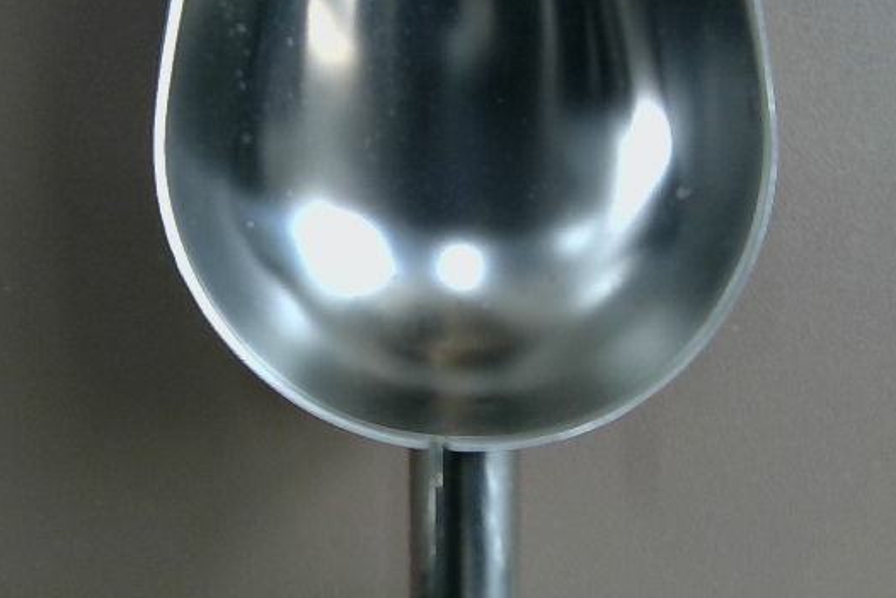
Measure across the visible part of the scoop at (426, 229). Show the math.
True span ≈ 9.5 cm
Edge pixels: (166, 229), (763, 229)
Span in pixels = 763 − 166 = 597 px
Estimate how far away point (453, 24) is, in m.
0.148
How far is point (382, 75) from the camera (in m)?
0.147
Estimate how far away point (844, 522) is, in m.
0.180
